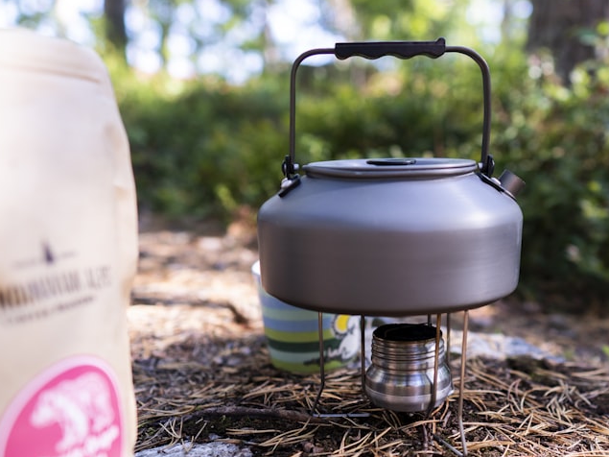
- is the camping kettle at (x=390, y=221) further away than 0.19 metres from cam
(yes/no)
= yes
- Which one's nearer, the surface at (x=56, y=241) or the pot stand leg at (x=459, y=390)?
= surface at (x=56, y=241)
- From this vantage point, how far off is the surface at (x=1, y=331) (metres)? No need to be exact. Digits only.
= 0.31
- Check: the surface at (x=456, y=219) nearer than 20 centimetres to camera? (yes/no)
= no
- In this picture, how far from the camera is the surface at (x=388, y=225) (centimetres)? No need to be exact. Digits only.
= 40
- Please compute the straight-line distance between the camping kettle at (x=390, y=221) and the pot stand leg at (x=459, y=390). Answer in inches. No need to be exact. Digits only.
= 6
